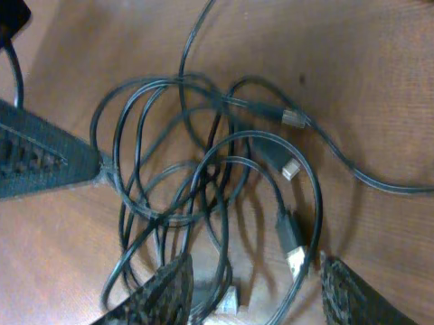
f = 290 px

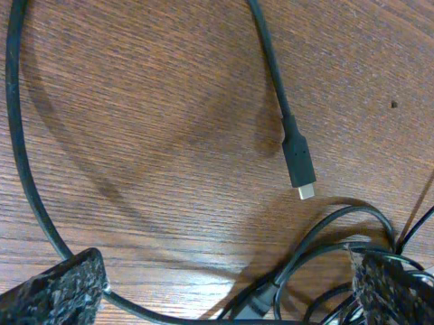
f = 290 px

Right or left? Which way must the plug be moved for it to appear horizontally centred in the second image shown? Left
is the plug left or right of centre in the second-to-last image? Right
